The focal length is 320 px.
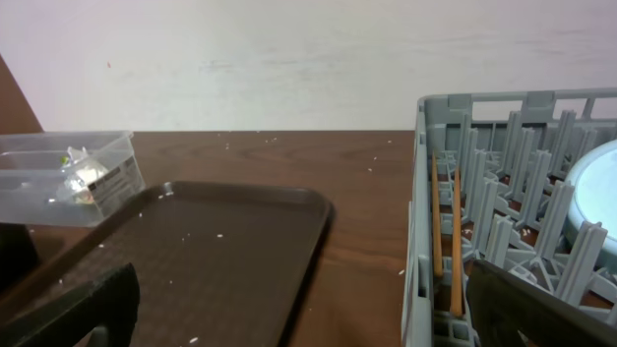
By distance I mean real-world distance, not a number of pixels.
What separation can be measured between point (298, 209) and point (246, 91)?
338 millimetres

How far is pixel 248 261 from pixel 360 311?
0.434ft

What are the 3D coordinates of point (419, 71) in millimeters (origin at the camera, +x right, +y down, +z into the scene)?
(187, -172, 537)

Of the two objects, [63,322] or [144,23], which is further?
[144,23]

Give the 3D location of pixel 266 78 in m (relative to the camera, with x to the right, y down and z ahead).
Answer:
(-0.083, -0.188, 0.626)

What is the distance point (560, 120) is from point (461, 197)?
0.562 feet

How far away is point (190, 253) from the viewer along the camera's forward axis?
1.223ft

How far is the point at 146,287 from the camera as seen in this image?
90mm

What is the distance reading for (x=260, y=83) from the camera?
2.084 ft

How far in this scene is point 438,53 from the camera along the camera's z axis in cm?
51.6

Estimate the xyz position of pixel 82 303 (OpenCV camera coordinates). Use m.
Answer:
(-0.049, 0.028, 0.069)

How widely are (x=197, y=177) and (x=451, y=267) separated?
41.3 cm

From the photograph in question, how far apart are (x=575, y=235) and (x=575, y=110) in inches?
9.24

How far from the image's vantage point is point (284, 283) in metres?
0.317

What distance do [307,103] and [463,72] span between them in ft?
0.914

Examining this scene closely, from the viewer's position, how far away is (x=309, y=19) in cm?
54.7

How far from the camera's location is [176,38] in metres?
0.640

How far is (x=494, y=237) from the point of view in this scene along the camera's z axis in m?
0.235

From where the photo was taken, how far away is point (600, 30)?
1.457ft

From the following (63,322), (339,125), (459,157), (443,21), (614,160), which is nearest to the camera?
(63,322)

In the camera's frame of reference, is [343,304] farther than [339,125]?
No

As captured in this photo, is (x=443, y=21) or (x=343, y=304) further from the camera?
(x=443, y=21)

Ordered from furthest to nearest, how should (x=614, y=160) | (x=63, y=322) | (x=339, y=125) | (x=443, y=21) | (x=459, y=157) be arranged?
(x=339, y=125) > (x=443, y=21) > (x=459, y=157) > (x=614, y=160) > (x=63, y=322)
